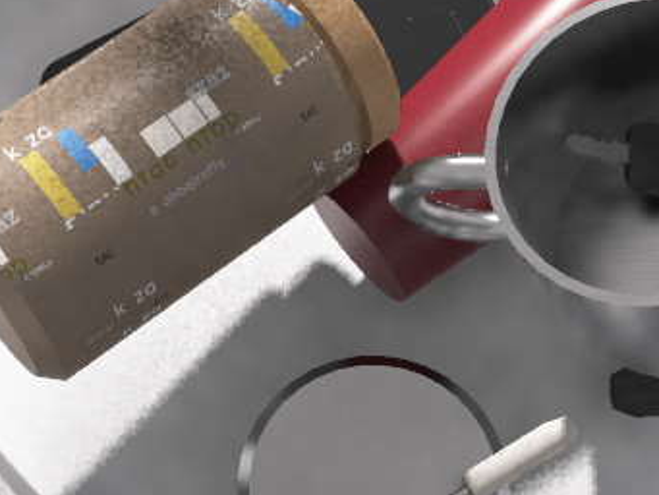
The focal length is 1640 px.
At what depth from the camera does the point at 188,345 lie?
553 millimetres

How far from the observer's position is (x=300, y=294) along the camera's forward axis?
557 millimetres

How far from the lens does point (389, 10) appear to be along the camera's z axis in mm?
578

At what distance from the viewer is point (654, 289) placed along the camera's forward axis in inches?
19.63

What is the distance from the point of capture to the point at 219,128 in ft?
1.50

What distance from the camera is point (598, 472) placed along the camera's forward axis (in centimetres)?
53.8

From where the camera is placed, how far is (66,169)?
0.45m
